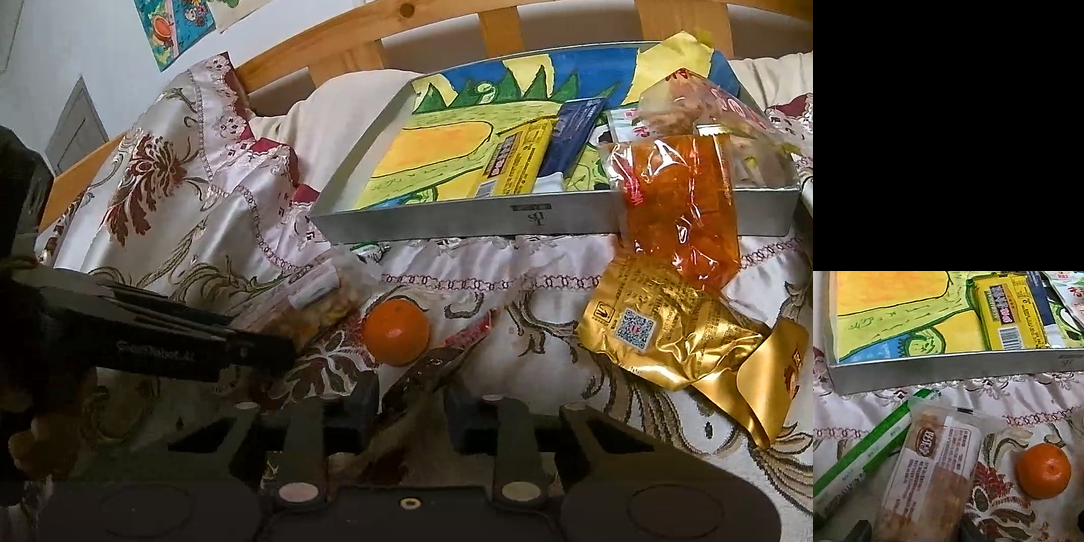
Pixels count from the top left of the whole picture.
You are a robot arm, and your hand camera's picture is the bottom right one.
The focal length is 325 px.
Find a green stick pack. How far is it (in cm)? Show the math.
Position in the image: (851, 474)
Endpoints: (835, 464), (857, 486)
Apparent size = √((857 − 835)² + (486 − 464)²) = 31 px
Actual size ≈ 1.8 cm
Distance = focal length × actual size / apparent size = 325 × 1.8 / 31 = 18.9 cm
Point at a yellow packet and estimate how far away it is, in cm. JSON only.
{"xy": [1012, 317], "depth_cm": 25.1}
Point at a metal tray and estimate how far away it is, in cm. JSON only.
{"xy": [956, 369], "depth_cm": 22.9}
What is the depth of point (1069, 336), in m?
0.270
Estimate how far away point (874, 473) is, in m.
0.191
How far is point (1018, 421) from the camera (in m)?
0.221
